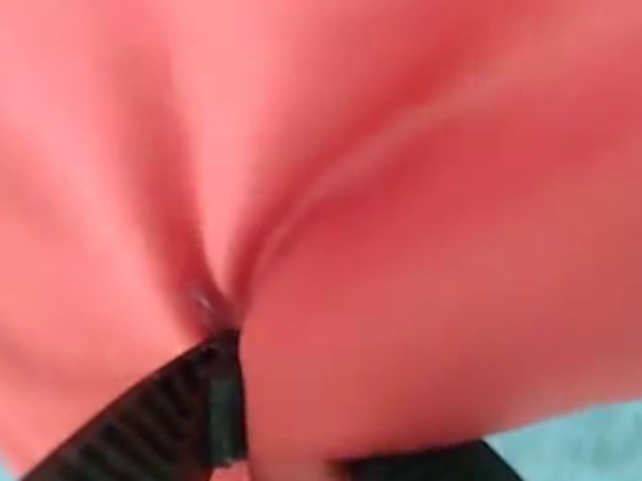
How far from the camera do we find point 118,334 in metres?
0.157

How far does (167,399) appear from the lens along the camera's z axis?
116mm

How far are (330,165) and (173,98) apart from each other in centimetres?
2.7

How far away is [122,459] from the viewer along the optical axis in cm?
10.3

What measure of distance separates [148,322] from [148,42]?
52 mm

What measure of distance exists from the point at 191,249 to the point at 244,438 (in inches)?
1.46

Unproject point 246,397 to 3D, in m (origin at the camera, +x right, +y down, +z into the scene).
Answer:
(-0.011, 0.023, 0.123)

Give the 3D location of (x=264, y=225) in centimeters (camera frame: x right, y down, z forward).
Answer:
(-0.9, -0.2, 13.7)

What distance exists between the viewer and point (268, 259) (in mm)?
139

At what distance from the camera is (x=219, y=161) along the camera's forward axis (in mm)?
134

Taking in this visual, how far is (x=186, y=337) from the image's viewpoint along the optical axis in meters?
0.152

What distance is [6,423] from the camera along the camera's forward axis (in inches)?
6.76

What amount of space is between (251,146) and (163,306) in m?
0.036

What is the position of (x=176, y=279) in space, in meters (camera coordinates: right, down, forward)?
(-0.025, 0.007, 0.147)

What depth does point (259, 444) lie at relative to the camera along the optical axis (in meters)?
0.121

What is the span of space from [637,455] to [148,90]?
117 millimetres

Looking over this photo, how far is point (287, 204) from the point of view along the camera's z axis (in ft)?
0.443
